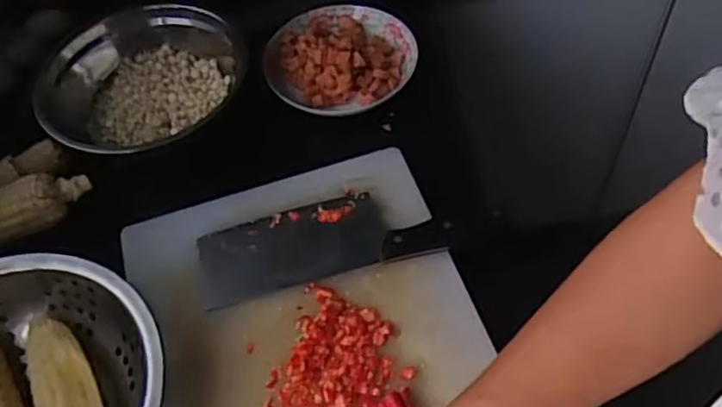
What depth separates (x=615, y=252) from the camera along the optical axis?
36.4 centimetres

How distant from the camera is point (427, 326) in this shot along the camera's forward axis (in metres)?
0.591

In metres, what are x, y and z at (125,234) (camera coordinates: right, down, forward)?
(-0.231, 0.031, 0.670)

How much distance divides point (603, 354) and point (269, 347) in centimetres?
32.6

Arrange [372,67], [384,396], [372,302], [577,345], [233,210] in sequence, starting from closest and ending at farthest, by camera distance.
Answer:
[577,345], [384,396], [372,302], [233,210], [372,67]

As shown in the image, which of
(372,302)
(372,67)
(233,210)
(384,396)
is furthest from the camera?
(372,67)

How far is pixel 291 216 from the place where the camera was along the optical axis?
666 millimetres

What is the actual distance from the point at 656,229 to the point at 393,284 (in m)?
0.291

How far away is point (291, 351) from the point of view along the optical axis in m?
0.586

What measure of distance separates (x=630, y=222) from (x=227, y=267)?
392 mm

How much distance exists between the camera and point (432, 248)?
625mm

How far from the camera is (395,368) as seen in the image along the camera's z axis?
1.869 feet

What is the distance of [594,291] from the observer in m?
0.353

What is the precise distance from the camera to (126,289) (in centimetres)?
57.7

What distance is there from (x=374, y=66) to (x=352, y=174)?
5.76 inches

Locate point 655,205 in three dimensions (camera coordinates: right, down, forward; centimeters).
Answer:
(16.0, 0.1, 37.1)

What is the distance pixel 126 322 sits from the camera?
588mm

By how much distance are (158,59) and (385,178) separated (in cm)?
34.0

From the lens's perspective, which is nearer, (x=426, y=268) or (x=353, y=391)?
(x=353, y=391)

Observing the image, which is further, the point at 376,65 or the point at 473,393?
the point at 376,65

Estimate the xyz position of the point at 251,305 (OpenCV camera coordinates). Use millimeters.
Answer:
(-100, 93, 622)

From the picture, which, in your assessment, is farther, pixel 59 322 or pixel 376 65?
pixel 376 65

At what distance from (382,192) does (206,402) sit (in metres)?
0.260
